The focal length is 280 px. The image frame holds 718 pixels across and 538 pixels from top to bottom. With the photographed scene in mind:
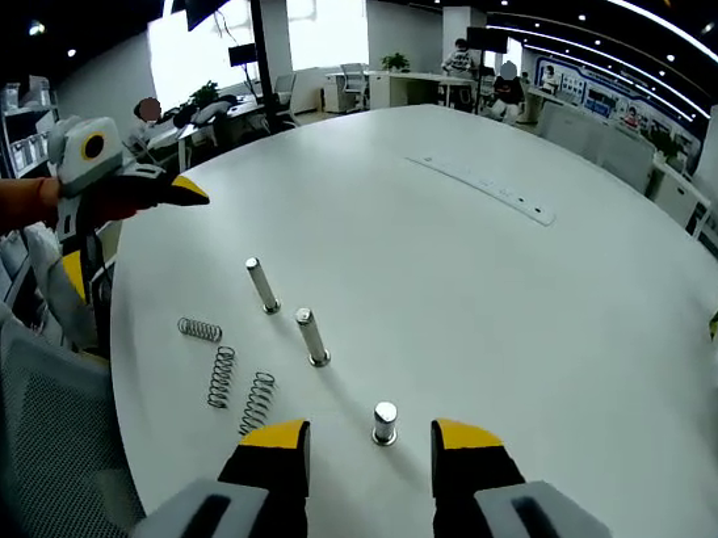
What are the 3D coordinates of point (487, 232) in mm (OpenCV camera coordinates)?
(163, -49, 325)

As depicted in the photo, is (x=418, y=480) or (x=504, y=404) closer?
(x=418, y=480)

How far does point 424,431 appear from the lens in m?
0.17

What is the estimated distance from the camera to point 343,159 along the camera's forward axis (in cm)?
52.4

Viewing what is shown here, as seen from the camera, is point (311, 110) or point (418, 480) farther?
point (311, 110)

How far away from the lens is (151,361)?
0.21 meters

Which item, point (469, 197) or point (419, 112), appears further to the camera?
point (419, 112)

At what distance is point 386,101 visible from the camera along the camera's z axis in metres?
3.38

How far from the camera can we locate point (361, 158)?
0.52 meters

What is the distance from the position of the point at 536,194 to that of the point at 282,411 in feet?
1.62

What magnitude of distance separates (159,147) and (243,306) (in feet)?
7.13

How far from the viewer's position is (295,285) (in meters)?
0.28

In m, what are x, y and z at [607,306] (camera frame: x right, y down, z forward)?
(0.287, 0.035, 0.223)

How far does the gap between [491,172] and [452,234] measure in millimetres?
246

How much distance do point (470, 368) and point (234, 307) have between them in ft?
0.75

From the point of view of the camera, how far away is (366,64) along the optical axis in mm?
4264

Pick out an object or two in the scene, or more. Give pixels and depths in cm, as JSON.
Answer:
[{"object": "end pin", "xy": [383, 423], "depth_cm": 12.6}]

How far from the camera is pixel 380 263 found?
0.960 ft
